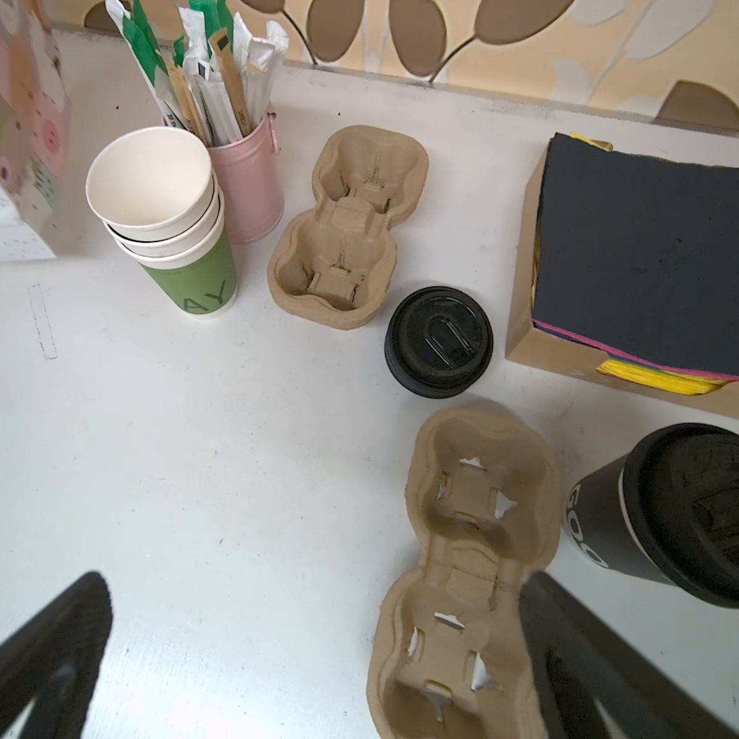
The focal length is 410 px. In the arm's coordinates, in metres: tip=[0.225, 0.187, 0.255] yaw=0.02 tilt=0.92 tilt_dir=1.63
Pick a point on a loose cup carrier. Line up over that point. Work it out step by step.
Loose cup carrier: at (471, 512)
Where the gripper would land: (325, 581)
Error right in the picture ≈ 0.117 m
Error up in the picture ≈ 0.047 m
Picture right, in the arm's axes = (cos(yaw), sin(yaw)) = (cos(0.02), sin(0.02)) = (1.000, 0.020)
Picture up, in the arm's axes = (-sin(yaw), cos(yaw)) = (-0.020, 1.000)
Move = error right × picture right + error up × picture up = 0.117 × (1.000, 0.020) + 0.047 × (-0.020, 1.000) = (0.116, 0.049) m
Target = tip + move = (0.225, 0.187) + (0.116, 0.049) = (0.341, 0.236) m
Length of the move = √(0.116² + 0.049²) = 0.126 m
Lined up before moving (within 0.02 m)? 0.126 ≥ 0.02, so no
